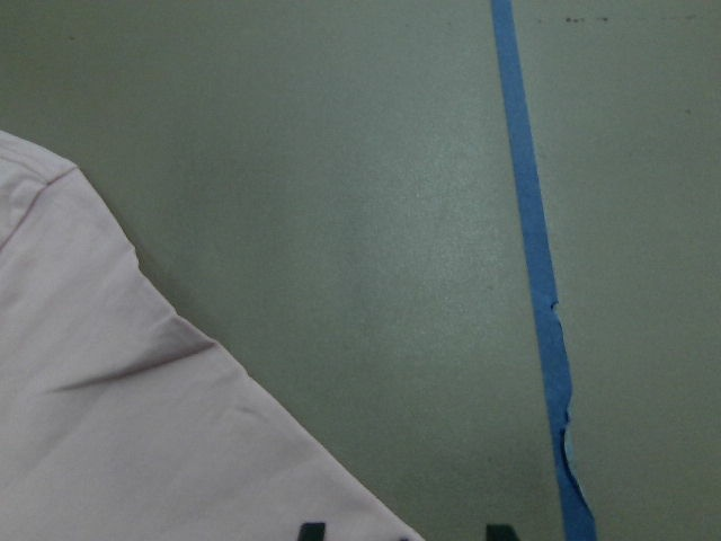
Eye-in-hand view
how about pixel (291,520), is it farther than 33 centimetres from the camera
no

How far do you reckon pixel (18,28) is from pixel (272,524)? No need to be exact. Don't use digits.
twenty-seven centimetres

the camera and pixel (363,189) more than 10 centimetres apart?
yes

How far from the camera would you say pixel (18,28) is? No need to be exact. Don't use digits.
twenty-six centimetres

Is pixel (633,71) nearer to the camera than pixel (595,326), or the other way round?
pixel (595,326)

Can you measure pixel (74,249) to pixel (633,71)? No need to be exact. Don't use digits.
twenty-six centimetres

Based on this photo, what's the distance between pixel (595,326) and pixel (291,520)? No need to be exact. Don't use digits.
thirteen centimetres

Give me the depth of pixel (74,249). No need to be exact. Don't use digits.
twenty-one centimetres

